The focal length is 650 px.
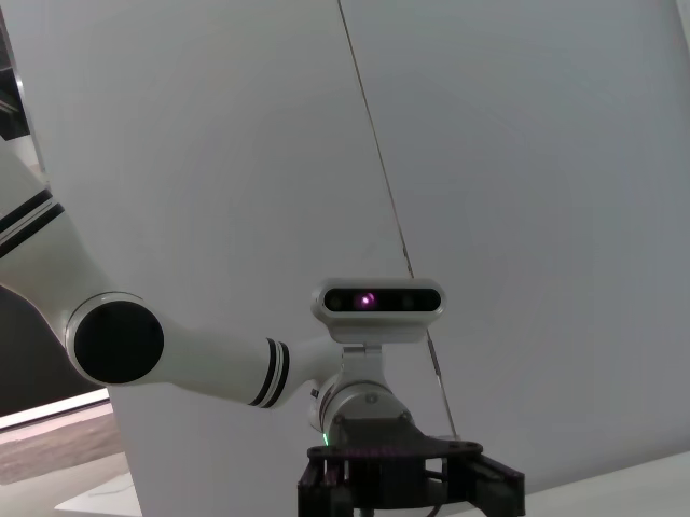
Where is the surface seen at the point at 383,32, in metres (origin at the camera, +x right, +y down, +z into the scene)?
(0.039, -0.287, 0.829)

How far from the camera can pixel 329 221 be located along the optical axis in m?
0.833

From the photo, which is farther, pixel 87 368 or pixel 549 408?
pixel 549 408

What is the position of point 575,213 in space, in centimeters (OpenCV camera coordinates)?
(28.6, -5.9, 84.2)

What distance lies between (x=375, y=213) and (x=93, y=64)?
39.8cm

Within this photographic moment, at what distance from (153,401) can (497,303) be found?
1.492 feet

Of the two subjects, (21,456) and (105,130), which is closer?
(105,130)

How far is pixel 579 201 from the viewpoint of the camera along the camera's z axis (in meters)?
0.842

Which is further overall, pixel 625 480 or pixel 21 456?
pixel 21 456

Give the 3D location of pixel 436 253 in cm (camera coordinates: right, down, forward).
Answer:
(10.8, -0.8, 83.9)

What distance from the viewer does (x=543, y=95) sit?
0.836 metres

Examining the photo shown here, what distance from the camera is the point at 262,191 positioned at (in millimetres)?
830

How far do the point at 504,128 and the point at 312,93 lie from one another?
24.8 cm

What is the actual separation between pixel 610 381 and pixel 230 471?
19.73 inches

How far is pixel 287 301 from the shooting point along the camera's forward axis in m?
0.834

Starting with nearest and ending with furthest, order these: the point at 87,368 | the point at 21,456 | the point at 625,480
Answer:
the point at 87,368 < the point at 625,480 < the point at 21,456

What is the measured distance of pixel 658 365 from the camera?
850 mm

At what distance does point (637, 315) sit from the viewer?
2.781 ft

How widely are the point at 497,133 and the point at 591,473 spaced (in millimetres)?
456

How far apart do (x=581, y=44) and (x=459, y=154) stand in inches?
8.12

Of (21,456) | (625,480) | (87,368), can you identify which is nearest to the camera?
(87,368)

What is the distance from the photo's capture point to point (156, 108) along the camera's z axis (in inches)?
32.41

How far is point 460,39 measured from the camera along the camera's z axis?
0.831 meters
